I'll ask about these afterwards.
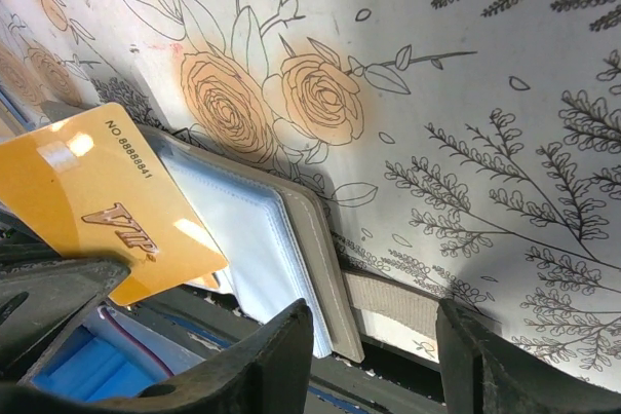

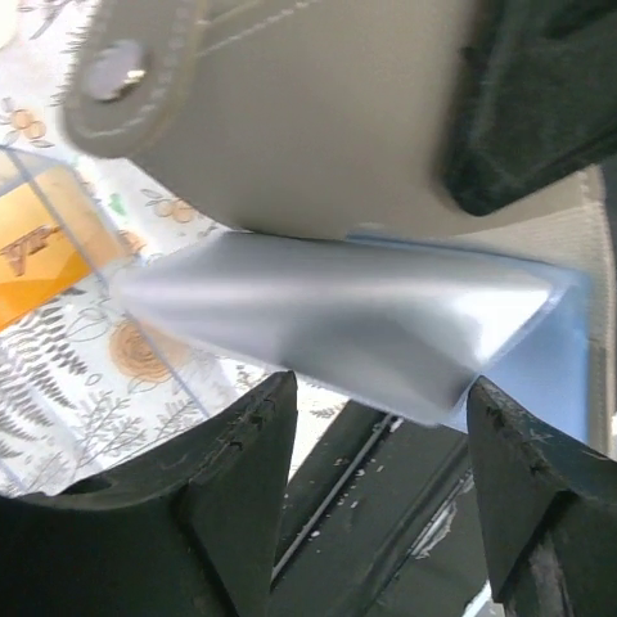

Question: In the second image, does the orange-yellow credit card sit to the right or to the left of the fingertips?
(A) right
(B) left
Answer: (B) left

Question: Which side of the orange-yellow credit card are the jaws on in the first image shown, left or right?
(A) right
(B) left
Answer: (A) right

